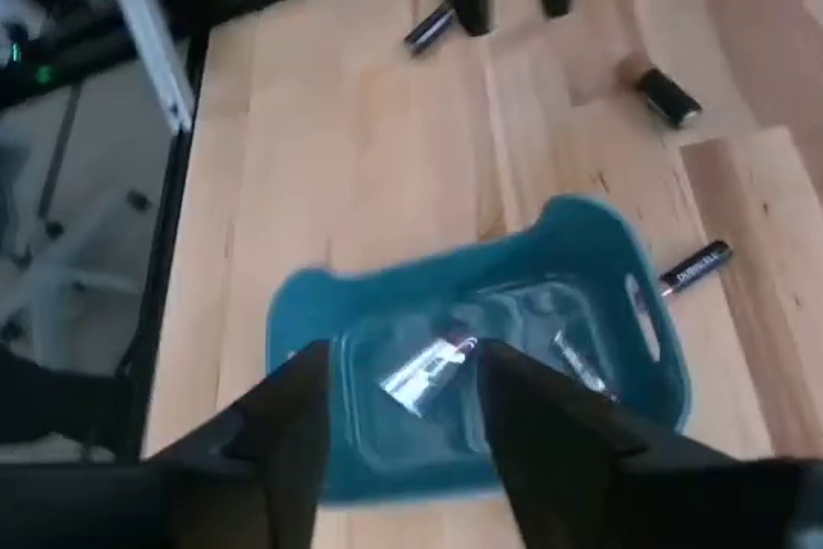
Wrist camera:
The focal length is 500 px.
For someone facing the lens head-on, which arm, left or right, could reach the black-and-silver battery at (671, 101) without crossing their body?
left
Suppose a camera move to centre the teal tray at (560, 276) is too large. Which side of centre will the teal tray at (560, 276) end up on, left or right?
left
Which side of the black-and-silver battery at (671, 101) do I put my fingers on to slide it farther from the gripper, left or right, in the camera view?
left
